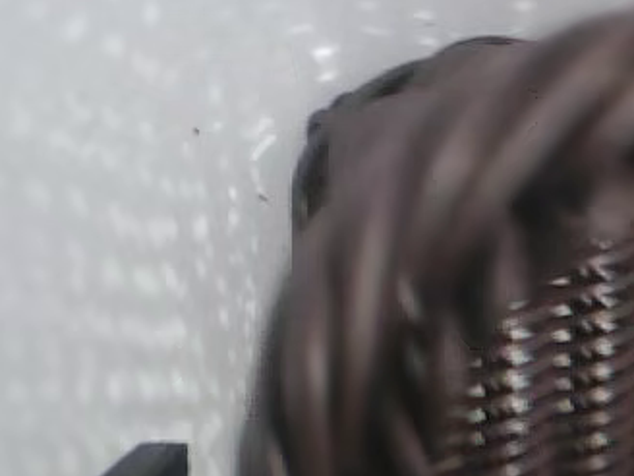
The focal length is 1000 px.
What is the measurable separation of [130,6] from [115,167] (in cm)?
2.7

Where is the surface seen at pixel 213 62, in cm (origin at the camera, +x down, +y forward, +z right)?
(-3.1, 18.0, -1.8)

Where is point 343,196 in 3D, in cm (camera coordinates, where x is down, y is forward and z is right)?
(-0.8, 18.8, 0.5)

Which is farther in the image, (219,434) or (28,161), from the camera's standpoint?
(219,434)

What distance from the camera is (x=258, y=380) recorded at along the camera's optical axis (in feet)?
0.66

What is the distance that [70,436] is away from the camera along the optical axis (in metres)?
0.19

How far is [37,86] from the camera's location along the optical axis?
0.565 ft

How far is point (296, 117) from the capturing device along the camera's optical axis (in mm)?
187

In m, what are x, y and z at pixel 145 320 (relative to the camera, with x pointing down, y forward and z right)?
(0.015, 0.190, -0.031)

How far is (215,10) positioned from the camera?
0.18m

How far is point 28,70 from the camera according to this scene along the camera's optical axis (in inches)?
6.73

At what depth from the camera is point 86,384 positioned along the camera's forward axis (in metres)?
0.19

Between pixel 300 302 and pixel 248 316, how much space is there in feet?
0.03

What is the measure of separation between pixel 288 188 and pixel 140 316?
36 mm

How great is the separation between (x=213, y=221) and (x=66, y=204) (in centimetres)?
2.6

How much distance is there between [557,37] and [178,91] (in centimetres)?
7.5

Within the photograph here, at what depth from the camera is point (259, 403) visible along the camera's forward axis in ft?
0.66

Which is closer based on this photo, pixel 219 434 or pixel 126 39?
pixel 126 39

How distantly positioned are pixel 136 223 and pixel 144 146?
14 mm

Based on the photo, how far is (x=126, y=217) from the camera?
0.18 meters
